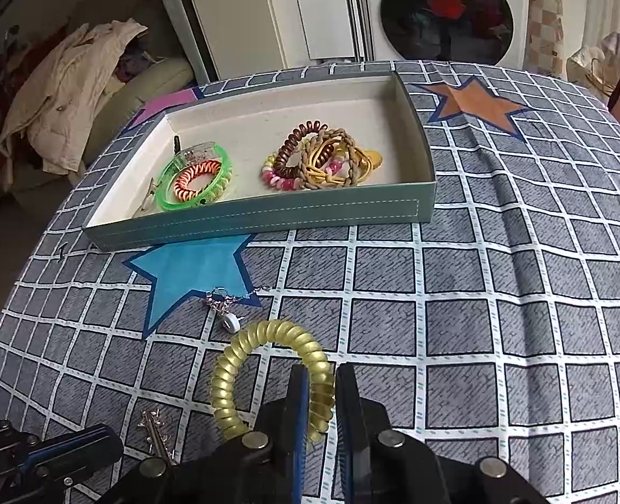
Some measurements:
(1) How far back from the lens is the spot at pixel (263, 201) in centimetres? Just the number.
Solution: 21.6
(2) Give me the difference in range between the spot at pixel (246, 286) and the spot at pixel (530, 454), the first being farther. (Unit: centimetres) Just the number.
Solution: 10.1
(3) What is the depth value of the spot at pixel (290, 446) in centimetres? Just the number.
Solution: 7.3
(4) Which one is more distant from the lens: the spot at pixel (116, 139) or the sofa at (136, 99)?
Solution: sofa at (136, 99)
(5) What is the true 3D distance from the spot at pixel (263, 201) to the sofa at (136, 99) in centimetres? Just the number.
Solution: 91.5
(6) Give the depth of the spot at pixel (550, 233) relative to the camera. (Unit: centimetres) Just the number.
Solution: 19.4
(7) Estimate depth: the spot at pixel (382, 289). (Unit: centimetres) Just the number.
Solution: 19.5
